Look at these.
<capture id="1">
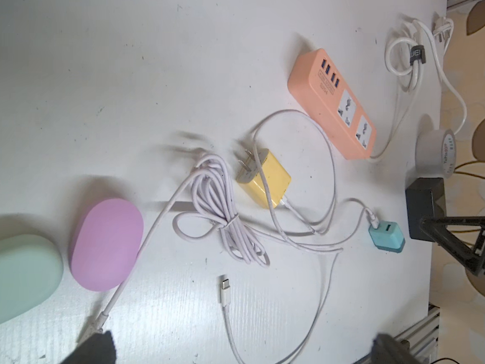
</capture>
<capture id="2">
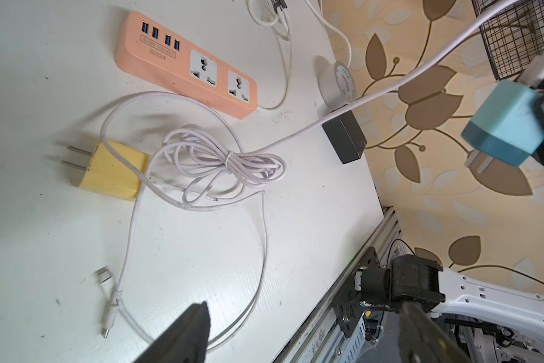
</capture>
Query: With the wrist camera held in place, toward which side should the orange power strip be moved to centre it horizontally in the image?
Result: right
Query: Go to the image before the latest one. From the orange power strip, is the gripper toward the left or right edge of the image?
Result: left
